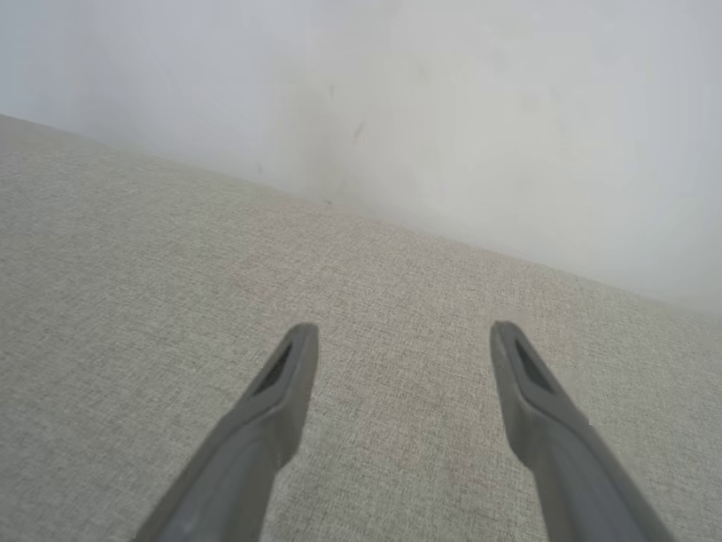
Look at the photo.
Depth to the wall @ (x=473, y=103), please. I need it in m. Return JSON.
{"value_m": 0.396}
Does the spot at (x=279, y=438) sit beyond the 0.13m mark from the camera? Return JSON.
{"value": false}
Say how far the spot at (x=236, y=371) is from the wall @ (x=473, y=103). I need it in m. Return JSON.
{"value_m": 0.329}
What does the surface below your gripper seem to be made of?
Woven, heathered fabric
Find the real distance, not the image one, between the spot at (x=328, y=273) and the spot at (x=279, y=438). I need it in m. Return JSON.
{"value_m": 0.161}
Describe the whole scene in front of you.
My two grey gripper fingers are open above a plain grey-beige surface with a fabric-like texture. Behind it is a pale wall with a few faint marks. I don't see any separate objects lying on the surface.
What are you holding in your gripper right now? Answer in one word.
Nothing
